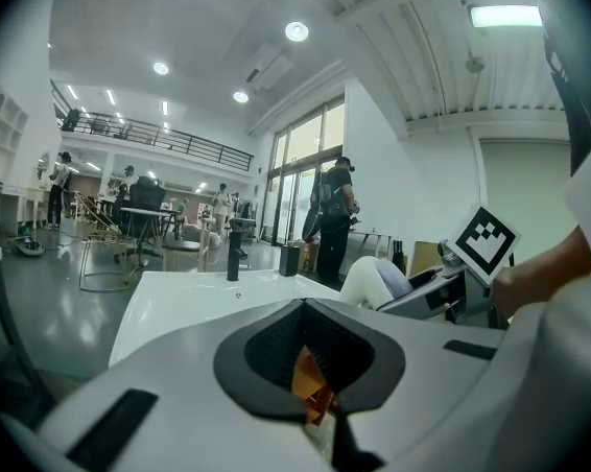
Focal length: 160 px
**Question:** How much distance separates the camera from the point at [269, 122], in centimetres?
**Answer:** 510.2

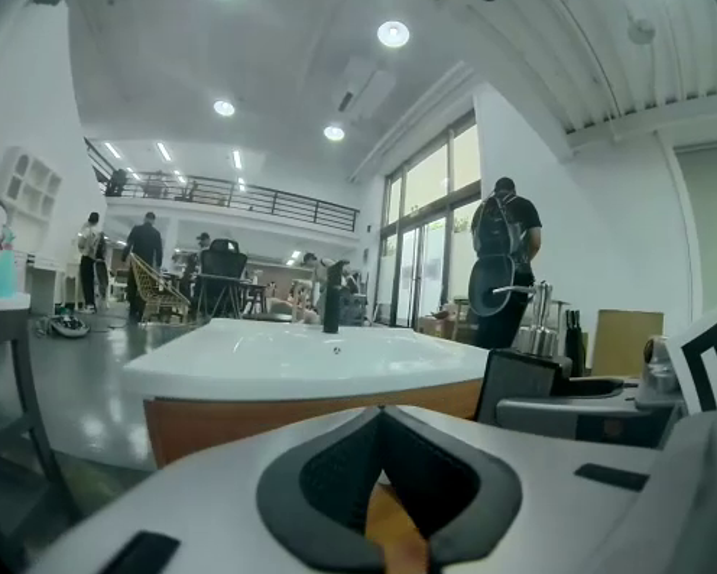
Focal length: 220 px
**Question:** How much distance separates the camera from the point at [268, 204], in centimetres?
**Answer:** 585.9

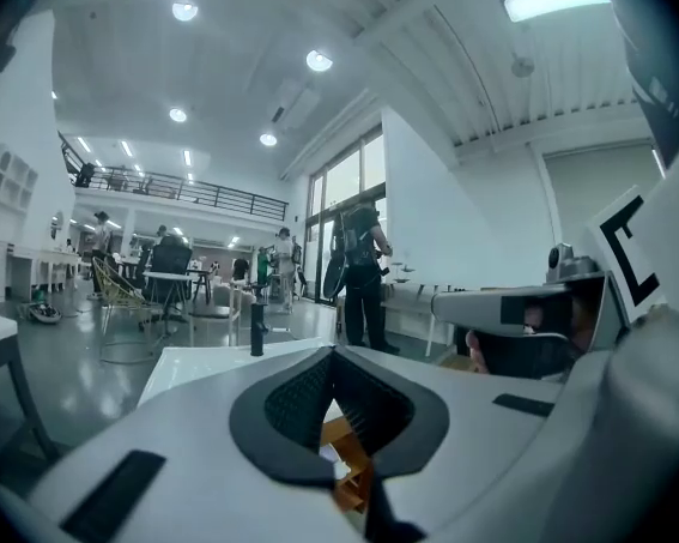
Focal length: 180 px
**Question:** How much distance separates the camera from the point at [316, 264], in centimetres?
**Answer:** 526.9

